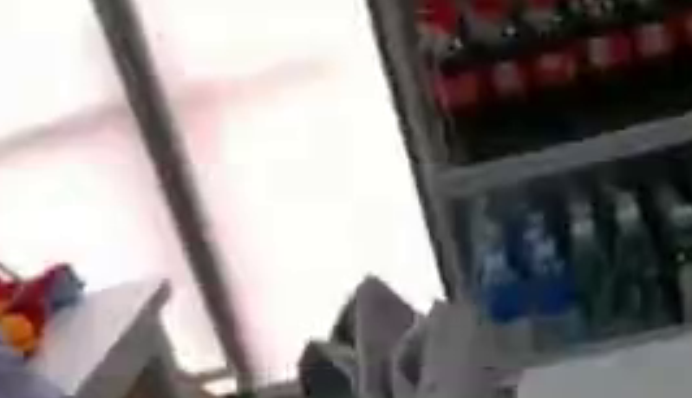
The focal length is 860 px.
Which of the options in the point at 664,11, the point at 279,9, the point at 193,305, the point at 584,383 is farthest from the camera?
the point at 193,305

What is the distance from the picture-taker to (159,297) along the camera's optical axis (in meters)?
1.02

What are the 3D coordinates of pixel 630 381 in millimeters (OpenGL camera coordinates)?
(184, -117, -542)

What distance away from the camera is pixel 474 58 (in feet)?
4.23

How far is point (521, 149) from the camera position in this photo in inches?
51.40

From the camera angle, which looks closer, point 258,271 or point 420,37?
point 420,37

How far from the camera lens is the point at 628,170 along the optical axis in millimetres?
1490

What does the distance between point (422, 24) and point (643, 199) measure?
1.539ft

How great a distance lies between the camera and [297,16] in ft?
6.30

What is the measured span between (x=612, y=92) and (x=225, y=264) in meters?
1.13

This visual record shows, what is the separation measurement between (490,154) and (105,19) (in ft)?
3.40

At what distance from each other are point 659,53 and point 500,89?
229 millimetres

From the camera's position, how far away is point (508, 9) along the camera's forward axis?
1299 mm

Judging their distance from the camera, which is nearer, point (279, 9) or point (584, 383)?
point (584, 383)

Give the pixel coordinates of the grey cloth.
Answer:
(417,370)

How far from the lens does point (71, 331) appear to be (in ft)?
3.13

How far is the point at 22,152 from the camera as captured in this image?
6.974 ft

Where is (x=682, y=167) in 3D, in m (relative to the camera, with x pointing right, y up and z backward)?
(0.583, 0.052, -1.485)
